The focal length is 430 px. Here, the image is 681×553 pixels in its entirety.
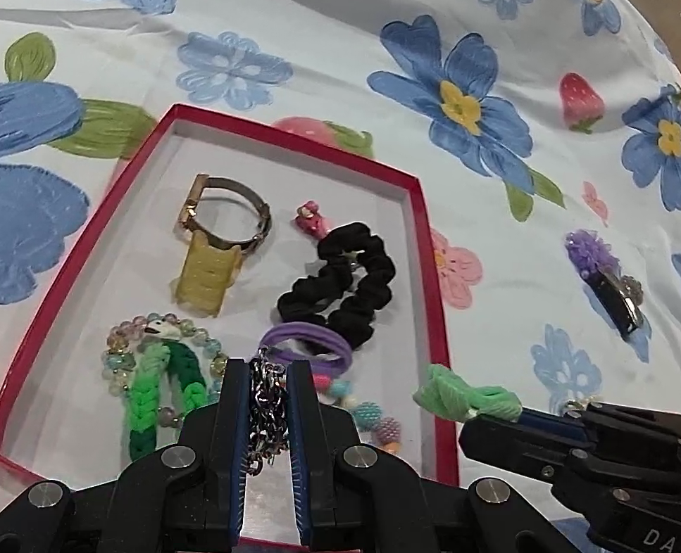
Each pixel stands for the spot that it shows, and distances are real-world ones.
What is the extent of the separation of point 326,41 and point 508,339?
1.202 feet

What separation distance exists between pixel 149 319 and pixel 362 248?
13.5cm

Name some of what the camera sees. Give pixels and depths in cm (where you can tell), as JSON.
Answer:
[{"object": "red tray", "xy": [429, 251], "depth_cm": 30.3}, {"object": "silver chain", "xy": [267, 414]}]

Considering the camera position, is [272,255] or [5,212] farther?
[272,255]

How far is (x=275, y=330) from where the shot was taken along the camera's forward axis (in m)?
0.21

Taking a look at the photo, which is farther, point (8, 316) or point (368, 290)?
point (368, 290)

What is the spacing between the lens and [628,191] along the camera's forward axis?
0.67 meters

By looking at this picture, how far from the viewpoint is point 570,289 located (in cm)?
42.4

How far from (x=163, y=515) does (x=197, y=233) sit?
0.18m

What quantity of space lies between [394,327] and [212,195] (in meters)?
0.15

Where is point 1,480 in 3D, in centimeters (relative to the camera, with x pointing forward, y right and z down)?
(12.7, -13.8, 9.0)

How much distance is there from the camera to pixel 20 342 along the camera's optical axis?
0.488 ft

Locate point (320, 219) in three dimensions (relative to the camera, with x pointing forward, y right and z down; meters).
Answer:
(0.301, -0.014, -0.039)

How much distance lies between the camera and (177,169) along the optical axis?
0.941 feet

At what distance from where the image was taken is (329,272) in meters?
0.26

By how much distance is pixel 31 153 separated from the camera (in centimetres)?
22.1

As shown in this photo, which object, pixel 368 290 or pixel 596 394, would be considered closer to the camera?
pixel 368 290

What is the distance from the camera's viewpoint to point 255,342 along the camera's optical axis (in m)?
0.23
